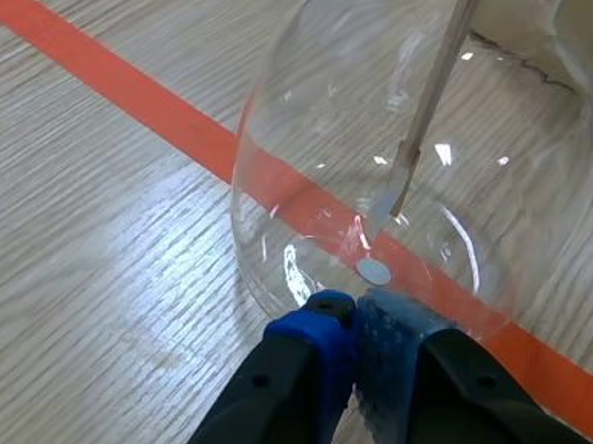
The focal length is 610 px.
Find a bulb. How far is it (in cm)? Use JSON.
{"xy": [506, 176], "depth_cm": 23.2}
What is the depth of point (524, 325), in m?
0.200
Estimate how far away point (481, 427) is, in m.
0.085
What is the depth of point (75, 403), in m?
0.168
